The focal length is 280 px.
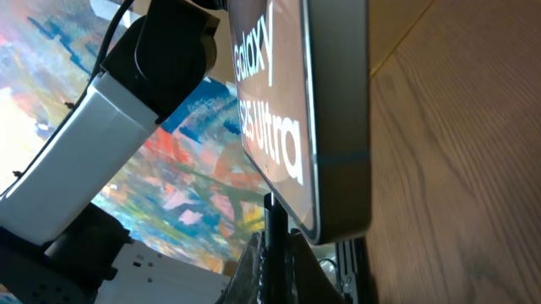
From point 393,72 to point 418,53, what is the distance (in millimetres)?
71

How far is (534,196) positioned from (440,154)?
0.14 metres

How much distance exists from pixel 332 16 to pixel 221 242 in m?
1.55

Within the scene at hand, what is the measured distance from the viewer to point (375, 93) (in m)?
0.65

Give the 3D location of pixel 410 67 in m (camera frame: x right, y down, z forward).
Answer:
(0.287, -0.168, 0.549)

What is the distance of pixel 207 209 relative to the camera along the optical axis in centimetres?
126.7

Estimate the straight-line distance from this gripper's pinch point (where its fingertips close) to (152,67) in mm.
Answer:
153

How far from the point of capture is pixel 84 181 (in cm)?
23.1

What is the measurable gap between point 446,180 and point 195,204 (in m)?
1.07

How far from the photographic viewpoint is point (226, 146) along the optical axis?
0.97 metres

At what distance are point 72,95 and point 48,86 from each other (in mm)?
72

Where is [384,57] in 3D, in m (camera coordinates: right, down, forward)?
(0.280, -0.223, 0.657)

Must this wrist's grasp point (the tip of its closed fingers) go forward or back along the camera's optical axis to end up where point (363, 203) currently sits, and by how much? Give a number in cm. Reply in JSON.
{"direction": "back", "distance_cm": 5.7}

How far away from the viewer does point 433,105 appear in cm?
44.7

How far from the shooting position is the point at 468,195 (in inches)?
13.00

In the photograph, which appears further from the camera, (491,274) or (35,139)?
(35,139)

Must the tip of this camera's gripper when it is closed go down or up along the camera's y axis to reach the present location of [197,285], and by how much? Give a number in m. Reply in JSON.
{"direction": "down", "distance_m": 0.122}

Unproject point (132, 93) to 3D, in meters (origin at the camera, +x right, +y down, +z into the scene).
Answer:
(-0.099, -0.042, 0.199)

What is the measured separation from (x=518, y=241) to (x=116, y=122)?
379 mm

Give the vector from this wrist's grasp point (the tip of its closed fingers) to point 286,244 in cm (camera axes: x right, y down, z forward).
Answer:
(0.6, -0.6, -1.1)

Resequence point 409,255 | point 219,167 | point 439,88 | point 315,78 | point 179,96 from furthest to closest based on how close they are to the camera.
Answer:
1. point 219,167
2. point 439,88
3. point 409,255
4. point 179,96
5. point 315,78

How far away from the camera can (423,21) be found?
0.57 meters

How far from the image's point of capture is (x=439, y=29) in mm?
504

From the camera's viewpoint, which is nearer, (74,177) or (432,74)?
(74,177)

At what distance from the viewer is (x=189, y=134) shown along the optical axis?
94.9cm

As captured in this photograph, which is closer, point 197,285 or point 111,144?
point 111,144

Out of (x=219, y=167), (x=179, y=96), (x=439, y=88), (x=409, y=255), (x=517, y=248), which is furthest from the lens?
(x=219, y=167)
